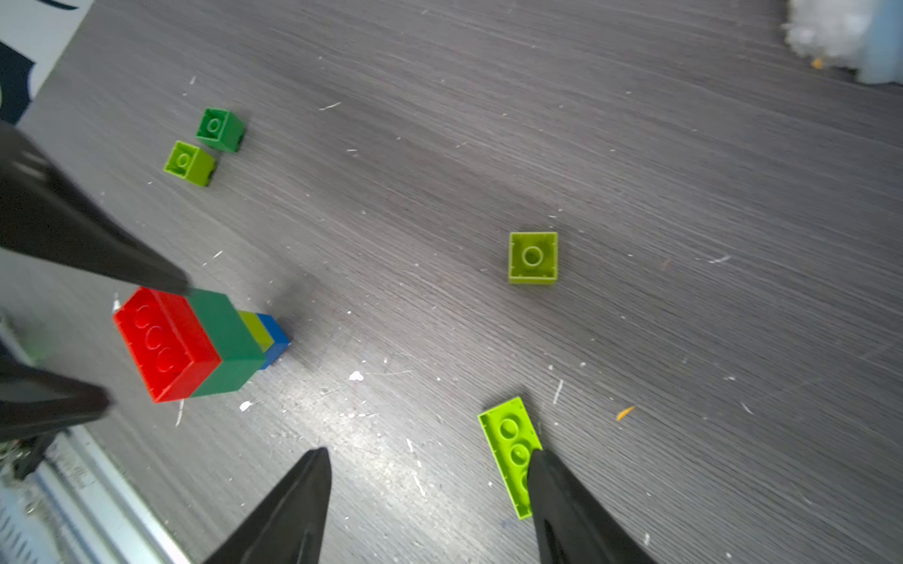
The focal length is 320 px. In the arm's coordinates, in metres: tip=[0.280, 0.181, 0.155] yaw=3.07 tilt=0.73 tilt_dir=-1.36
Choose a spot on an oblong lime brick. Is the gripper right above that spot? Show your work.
Oblong lime brick: at (508, 440)
Spot straight below the gripper: (485, 406)
Offset right in the picture ~ 0.016 m
Offset up in the picture ~ -0.018 m
Picture right, in the arm's axes = (cos(yaw), sin(yaw)) = (cos(3.07), sin(3.07)) = (-0.997, 0.072)
Picture up, in the arm's axes = (-sin(yaw), cos(yaw)) = (-0.072, -0.997)
Move = offset right * picture right + offset up * picture up = 0.016 * (-0.997, 0.072) + (-0.018) * (-0.072, -0.997) = (-0.015, 0.019) m
Target = tip + move = (0.280, 0.181) + (-0.015, 0.019) = (0.265, 0.200) m
Distance to move = sqrt((-0.015)**2 + 0.019**2) = 0.024 m
Lined up (within 0.02 m)? 0.024 >= 0.02, so no
